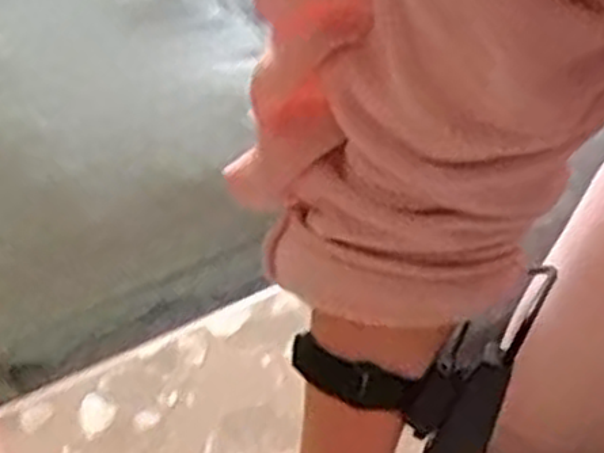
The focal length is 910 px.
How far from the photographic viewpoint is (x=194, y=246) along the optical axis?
2.641ft

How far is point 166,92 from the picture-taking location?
2.857 ft

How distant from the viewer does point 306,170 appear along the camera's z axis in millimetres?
444

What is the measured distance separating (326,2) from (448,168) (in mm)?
86

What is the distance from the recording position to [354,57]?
1.320ft

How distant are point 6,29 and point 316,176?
0.561 meters

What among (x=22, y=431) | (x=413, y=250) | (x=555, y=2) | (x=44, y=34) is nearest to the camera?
(x=555, y=2)

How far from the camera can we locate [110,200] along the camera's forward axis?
0.790 metres

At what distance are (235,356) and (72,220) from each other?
202 mm

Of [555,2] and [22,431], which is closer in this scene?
[555,2]

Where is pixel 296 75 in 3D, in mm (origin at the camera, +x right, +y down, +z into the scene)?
(-4, -68, 424)

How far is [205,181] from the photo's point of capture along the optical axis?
0.808 meters

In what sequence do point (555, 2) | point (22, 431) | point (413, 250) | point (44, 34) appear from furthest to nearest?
point (44, 34) > point (22, 431) > point (413, 250) > point (555, 2)

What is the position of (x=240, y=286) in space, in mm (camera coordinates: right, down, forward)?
(-58, 55, 830)

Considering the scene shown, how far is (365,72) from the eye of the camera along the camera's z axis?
40.0 centimetres

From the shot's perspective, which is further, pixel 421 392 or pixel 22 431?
pixel 22 431

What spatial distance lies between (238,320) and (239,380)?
0.051 metres

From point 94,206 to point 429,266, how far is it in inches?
16.52

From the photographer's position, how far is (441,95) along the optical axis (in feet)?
1.182

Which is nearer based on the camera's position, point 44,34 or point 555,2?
point 555,2

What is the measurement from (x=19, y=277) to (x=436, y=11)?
0.515 m

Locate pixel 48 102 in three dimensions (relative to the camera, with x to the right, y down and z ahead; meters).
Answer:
(-0.238, -0.116, 0.837)

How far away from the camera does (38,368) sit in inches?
30.52
